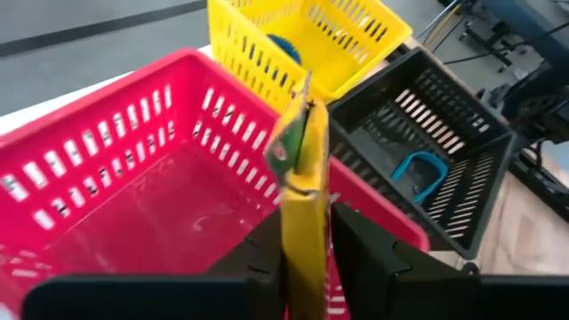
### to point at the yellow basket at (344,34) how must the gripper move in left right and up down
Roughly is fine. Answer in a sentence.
For a straight-on approach to the yellow basket at (344,34), shift the end effector 47mm right and 79mm up.

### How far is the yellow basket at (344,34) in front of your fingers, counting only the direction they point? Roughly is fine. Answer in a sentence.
Moving straight along its axis, the tool tip reaches the level of the yellow basket at (344,34) after 222mm.

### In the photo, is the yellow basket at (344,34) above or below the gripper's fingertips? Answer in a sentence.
In the photo, the yellow basket at (344,34) is above the gripper's fingertips.

